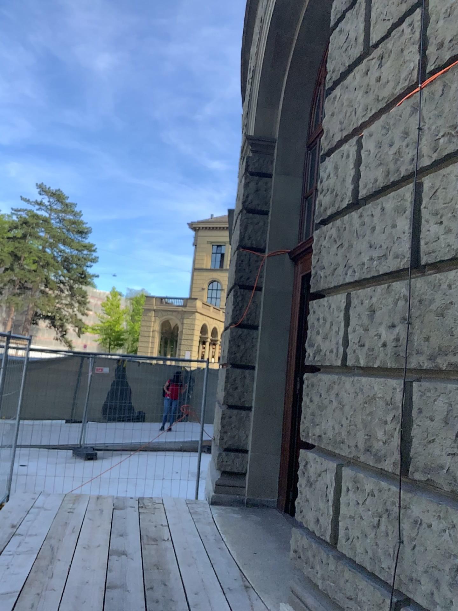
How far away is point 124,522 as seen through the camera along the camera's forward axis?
4.97 metres

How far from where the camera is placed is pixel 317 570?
9.82 feet

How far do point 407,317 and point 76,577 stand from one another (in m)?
3.00

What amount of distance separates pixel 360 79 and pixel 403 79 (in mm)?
497

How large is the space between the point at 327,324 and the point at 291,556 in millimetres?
1539

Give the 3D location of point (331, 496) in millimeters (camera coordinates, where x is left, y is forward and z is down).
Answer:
(-599, 2959, 1142)

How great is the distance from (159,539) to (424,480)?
10.1 feet

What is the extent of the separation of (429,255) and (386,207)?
0.50 m

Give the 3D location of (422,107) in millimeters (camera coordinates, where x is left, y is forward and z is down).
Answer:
(-1004, 2645, -990)

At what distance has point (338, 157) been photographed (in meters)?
3.46

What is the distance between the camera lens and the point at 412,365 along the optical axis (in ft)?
8.02

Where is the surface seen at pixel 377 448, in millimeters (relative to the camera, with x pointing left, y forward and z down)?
(-763, 2623, 768)

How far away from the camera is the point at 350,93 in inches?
134

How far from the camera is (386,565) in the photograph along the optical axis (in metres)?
2.43

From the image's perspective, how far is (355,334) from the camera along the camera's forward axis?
9.71ft

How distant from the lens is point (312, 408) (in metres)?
3.35

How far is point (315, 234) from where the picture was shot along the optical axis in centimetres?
360
